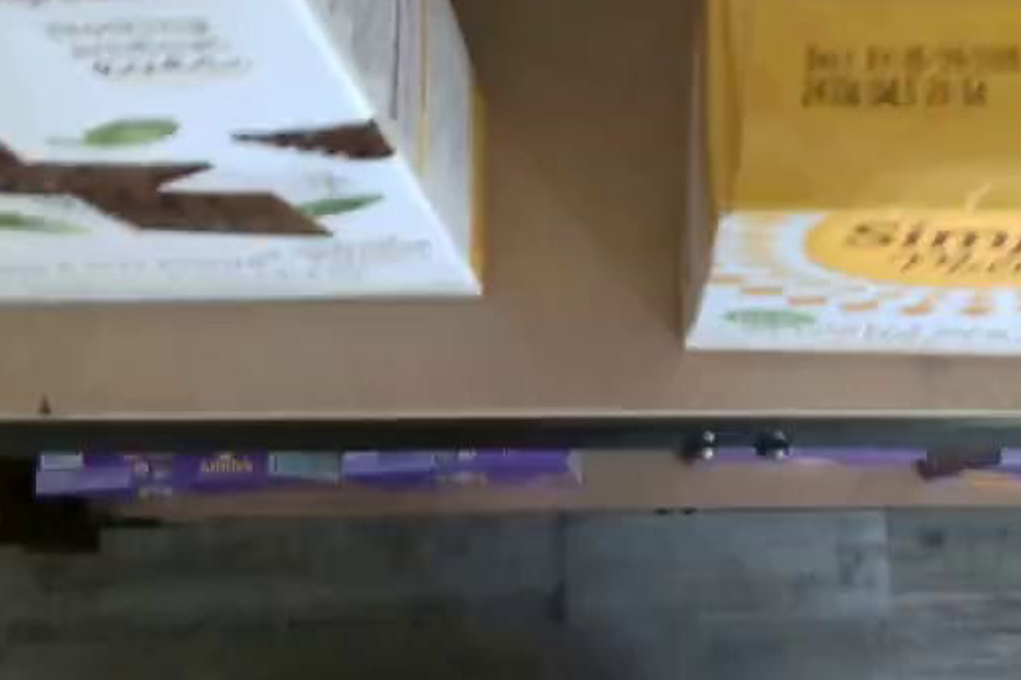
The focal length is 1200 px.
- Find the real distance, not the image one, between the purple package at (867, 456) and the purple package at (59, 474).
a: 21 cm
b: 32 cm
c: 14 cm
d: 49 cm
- d
